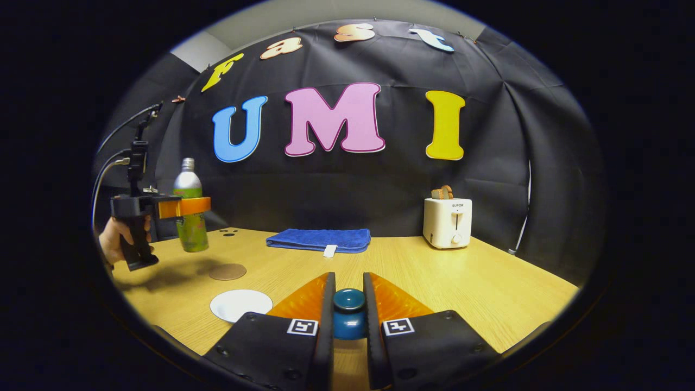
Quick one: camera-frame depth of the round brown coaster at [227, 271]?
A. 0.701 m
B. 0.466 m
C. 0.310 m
C
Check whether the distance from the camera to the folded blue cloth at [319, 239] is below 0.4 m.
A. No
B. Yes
A
